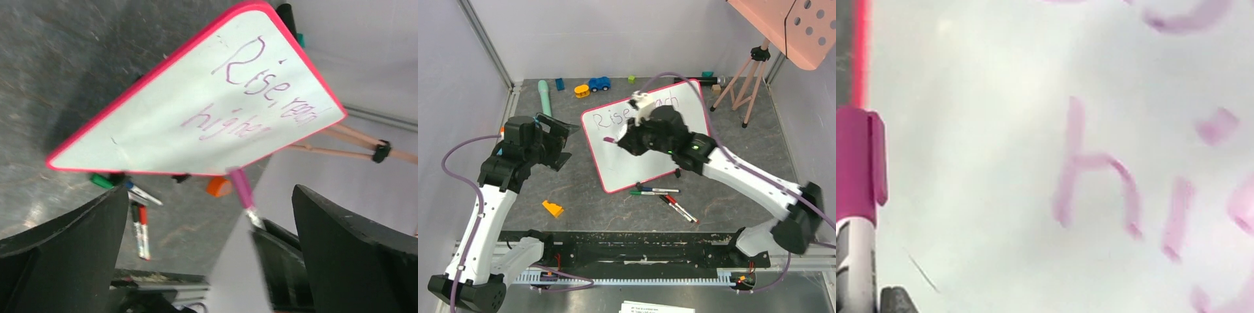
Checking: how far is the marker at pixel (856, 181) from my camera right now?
16.3 cm
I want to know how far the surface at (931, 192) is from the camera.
29.9 cm
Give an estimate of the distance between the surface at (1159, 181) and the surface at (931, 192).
9.7 cm
